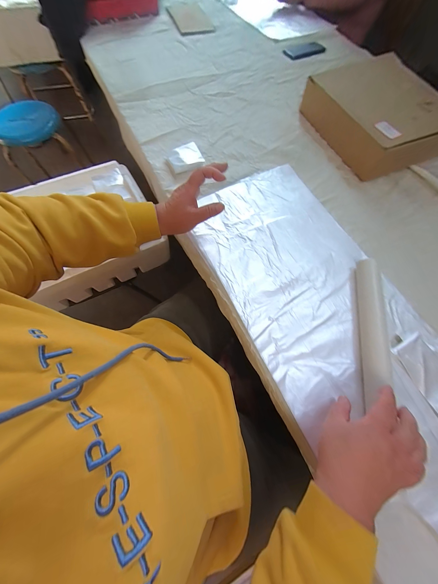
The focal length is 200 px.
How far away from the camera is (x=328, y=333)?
1.230ft

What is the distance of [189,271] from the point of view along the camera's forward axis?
3.118 ft

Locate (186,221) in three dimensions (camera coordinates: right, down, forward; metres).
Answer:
(-0.056, -0.124, 0.355)

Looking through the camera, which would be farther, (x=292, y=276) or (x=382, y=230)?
(x=382, y=230)

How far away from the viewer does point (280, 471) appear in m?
0.361

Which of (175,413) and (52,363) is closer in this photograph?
(52,363)

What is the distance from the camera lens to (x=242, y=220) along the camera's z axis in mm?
453

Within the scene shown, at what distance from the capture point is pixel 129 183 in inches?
23.90

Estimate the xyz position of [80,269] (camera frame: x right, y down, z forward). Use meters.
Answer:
(-0.326, -0.054, 0.481)

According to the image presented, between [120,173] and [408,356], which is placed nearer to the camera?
[408,356]

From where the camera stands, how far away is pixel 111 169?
1.989ft

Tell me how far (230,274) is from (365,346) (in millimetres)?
275

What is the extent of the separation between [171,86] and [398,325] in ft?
2.846

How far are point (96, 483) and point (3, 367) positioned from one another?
11.0cm

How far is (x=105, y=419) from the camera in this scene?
17.5cm

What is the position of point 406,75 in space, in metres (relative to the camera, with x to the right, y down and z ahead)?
(0.458, -0.530, 0.499)

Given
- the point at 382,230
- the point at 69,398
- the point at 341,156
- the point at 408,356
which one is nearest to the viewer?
the point at 69,398

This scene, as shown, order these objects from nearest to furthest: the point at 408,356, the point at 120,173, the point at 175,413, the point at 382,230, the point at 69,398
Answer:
the point at 69,398 → the point at 175,413 → the point at 408,356 → the point at 382,230 → the point at 120,173

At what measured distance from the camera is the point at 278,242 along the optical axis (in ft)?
1.423

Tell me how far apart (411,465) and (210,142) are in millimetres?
730

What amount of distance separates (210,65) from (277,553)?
1139mm

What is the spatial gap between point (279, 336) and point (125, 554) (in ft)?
1.006

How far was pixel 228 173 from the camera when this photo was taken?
0.503m
